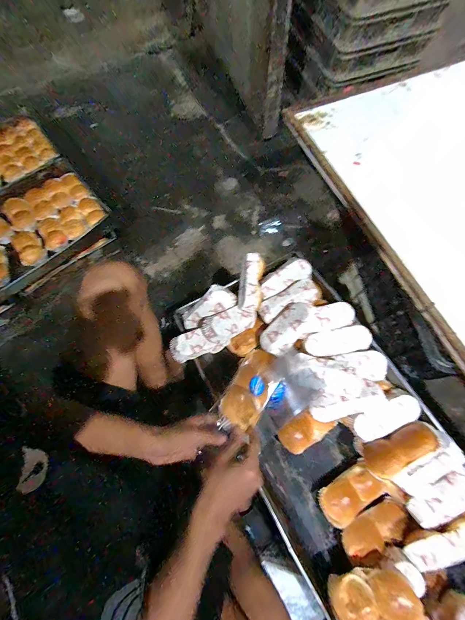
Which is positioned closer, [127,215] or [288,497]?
[288,497]

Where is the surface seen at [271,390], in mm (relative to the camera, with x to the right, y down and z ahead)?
(77, 157, 508)

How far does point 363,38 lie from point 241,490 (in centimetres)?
134.9

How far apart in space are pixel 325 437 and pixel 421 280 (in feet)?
1.421

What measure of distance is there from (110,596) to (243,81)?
3.967 feet

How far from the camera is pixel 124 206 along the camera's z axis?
898 millimetres

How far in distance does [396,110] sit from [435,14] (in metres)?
0.473

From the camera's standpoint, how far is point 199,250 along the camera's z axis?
3.362 ft

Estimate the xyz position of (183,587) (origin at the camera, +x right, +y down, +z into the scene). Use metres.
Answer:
(-0.059, 0.328, 0.306)

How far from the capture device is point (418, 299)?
540mm

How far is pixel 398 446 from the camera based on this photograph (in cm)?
50.8

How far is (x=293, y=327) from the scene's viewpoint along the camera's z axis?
0.567 m

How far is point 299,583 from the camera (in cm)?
56.3

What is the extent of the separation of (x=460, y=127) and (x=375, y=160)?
0.310 m

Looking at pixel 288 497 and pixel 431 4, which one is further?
pixel 431 4

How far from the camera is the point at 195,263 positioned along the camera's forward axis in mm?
1028

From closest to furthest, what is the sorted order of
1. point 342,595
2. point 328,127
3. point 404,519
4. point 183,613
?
point 183,613 → point 342,595 → point 404,519 → point 328,127

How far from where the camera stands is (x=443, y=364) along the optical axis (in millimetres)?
537

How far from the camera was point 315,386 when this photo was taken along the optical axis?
543mm

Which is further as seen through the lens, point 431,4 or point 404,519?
point 431,4

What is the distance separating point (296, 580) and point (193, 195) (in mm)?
1157

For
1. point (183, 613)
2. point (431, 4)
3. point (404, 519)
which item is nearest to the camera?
point (183, 613)

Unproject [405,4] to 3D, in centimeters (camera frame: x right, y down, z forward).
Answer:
(55.1, -96.9, 82.1)
